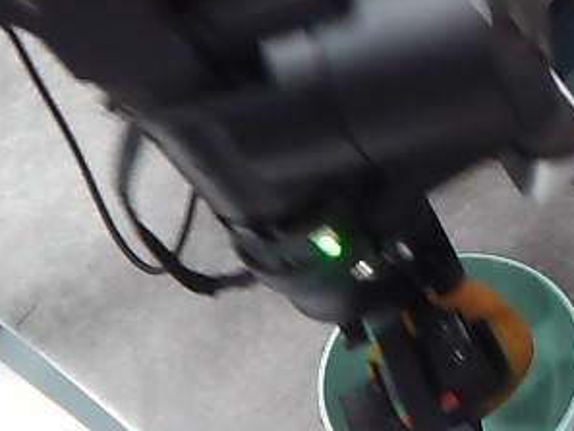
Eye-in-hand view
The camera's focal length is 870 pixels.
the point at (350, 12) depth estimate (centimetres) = 21.6
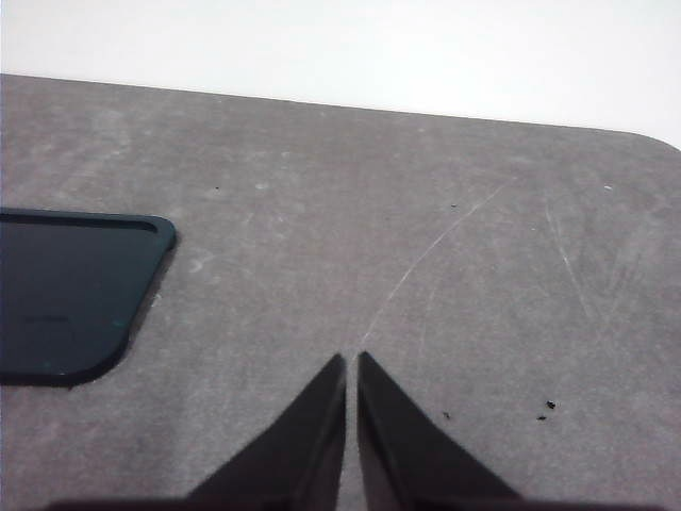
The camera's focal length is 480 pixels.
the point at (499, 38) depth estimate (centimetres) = 64.5
